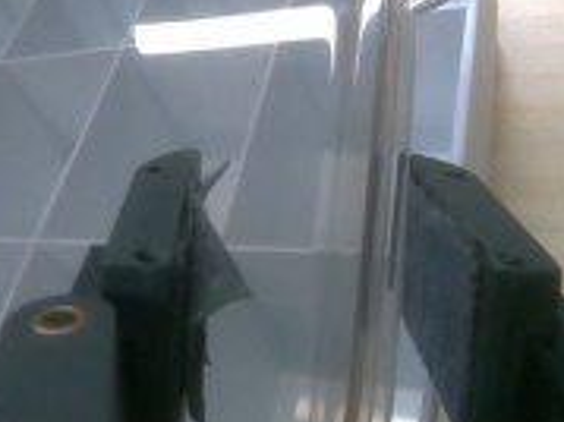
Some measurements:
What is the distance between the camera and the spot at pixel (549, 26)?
About 248 millimetres
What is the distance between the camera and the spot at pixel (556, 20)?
About 248 millimetres
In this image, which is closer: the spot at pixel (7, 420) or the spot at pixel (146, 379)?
The spot at pixel (7, 420)
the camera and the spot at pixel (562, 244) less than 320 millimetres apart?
Yes
